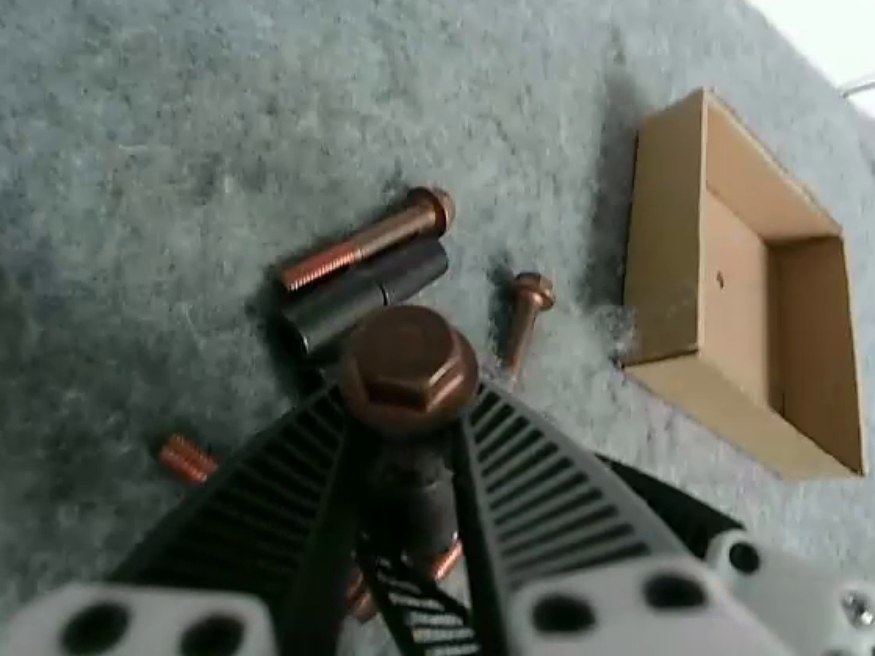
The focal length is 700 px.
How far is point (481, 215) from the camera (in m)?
0.279
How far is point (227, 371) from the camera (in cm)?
19.5
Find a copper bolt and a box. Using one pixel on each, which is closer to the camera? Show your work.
Copper bolt: at (429, 209), depth ≈ 24.6 cm
Box: at (736, 291), depth ≈ 39.5 cm
Depths: 24.6 < 39.5
Closer: copper bolt
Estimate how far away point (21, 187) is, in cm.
17.4
